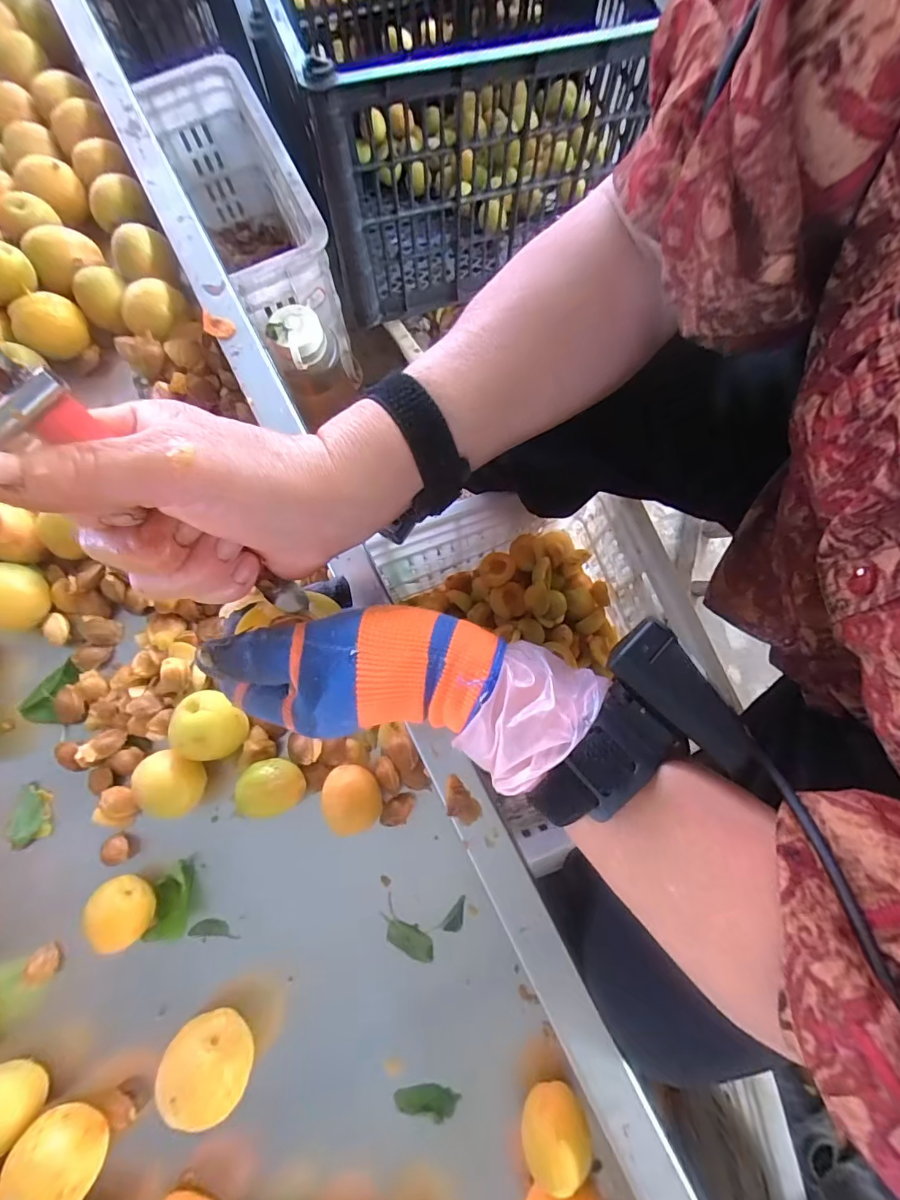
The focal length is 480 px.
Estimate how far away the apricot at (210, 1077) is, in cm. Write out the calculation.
Opposite edges: (205, 1012), (205, 1132)
Real size ≈ 7.0 cm
Apparent size = 1132 - 1012 = 120 px
Distance = focal length × real size / apparent size = 480 × 7.0 / 120 = 28.0 cm
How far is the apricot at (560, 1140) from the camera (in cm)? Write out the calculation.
Opposite edges: (542, 1081), (569, 1199)
Real size ≈ 6.9 cm
Apparent size = √((569 - 542)² + (1199 - 1081)²) = 121 px
Distance = focal length × real size / apparent size = 480 × 6.9 / 121 = 27.4 cm
